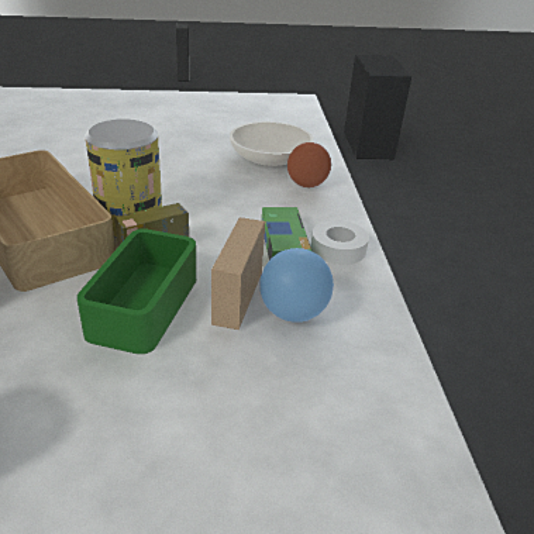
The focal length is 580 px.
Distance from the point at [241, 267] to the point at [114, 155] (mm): 189
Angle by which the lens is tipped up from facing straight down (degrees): 56
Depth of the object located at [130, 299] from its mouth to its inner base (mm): 37
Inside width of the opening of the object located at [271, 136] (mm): 109
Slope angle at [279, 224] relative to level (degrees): 0
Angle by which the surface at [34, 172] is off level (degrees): 90
